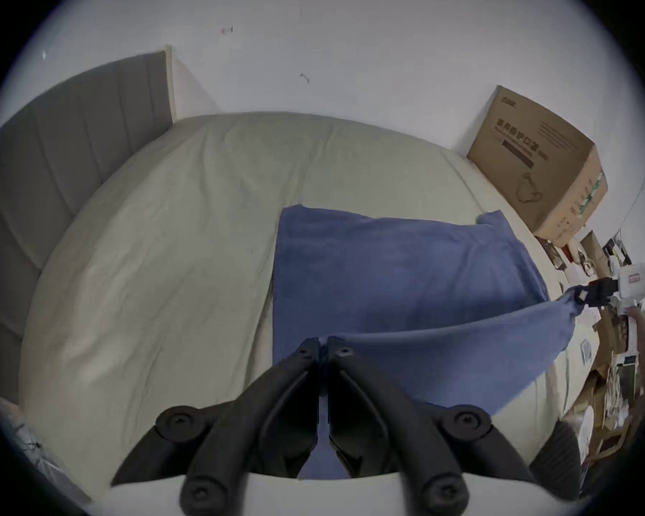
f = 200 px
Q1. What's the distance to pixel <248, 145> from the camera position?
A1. around 46.1cm

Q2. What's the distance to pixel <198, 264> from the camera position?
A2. around 23.3cm

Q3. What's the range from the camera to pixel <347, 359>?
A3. around 8.1cm

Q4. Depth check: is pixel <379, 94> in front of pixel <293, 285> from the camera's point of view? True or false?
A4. false

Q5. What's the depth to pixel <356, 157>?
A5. around 49.2cm

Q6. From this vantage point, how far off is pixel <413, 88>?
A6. around 62.3cm

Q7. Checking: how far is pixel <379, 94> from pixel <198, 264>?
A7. around 91.5cm

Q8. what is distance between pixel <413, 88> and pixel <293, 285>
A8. around 96.4cm

